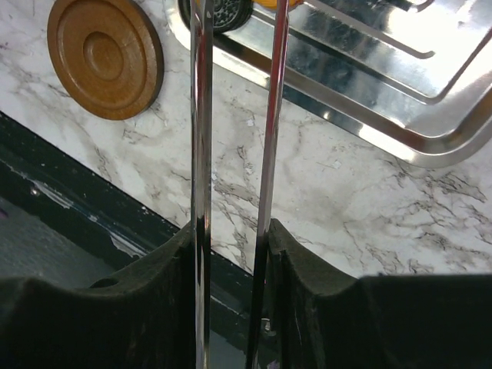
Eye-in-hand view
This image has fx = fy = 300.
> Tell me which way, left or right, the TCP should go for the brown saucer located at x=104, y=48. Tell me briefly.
From what I can see, left.
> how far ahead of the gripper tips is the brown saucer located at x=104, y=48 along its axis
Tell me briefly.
18.0 centimeters along the approach axis.
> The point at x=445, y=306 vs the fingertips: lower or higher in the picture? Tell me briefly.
In the picture, the point at x=445, y=306 appears lower than the fingertips.
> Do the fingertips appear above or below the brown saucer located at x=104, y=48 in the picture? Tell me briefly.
In the picture, the fingertips are below the brown saucer located at x=104, y=48.
